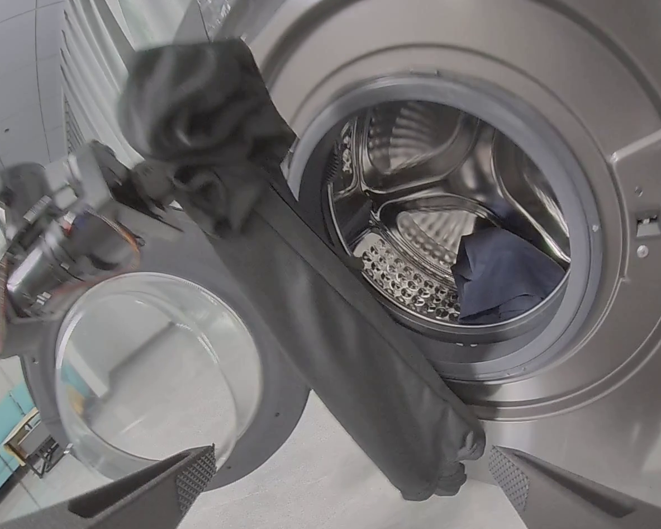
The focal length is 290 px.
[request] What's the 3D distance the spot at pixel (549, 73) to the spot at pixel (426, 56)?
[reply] 8.2 centimeters
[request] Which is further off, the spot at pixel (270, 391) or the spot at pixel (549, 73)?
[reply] the spot at pixel (270, 391)
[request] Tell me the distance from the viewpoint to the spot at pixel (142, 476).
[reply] 6.0 centimeters
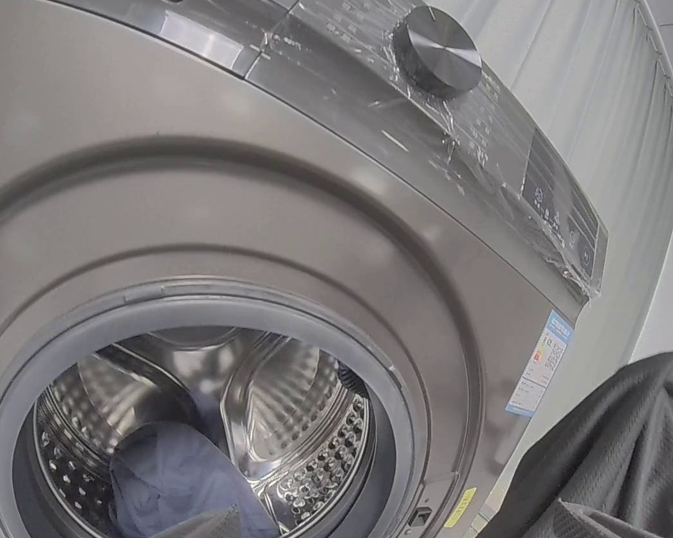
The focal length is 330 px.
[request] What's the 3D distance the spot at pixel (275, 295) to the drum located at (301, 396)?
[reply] 39.8 centimeters
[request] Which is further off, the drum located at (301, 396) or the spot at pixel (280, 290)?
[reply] the drum located at (301, 396)
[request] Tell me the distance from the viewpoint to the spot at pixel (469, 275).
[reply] 22.8 centimeters
